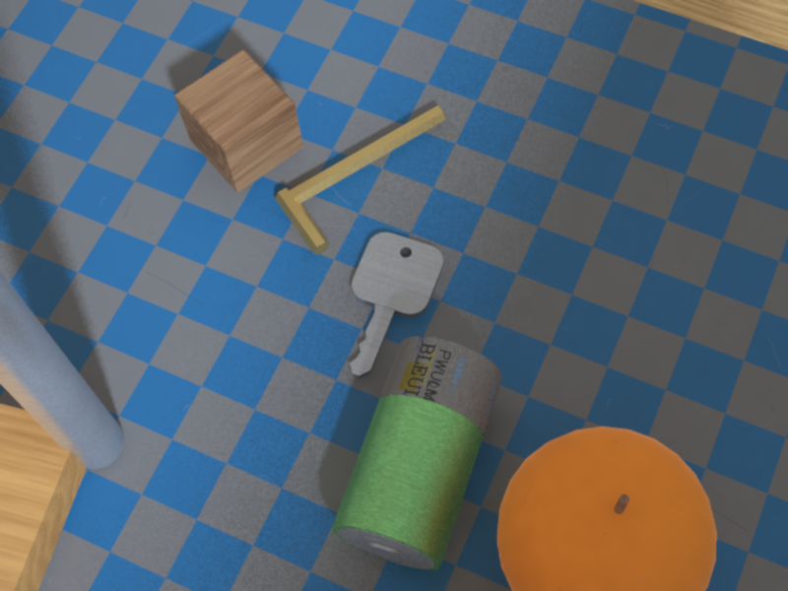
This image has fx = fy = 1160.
> need distance the hex key at (343,170) to the block at (240,120)
A) 4 cm
B) 8 cm
A
> Guess how far the block at (240,120) is from the lens.
A) 38 cm
B) 8 cm
C) 17 cm
A
> Is the battery at (419,453) less than 70 cm away from where the picture was taken?
A) No
B) Yes
B
> In terms of distance to the camera, which is greater: point (410,472) or the hex key at (343,170)?
A) point (410,472)
B) the hex key at (343,170)
B
